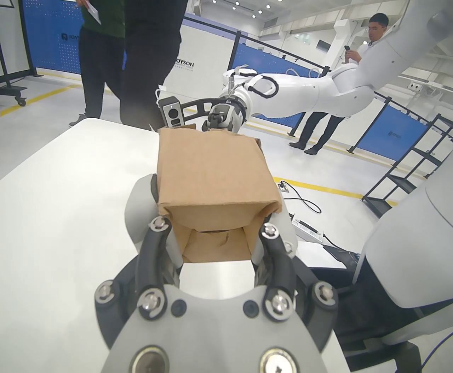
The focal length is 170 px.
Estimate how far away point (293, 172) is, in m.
2.104
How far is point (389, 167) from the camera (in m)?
3.315
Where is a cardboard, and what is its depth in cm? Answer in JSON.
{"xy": [217, 188], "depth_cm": 10.1}
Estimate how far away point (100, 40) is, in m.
1.060
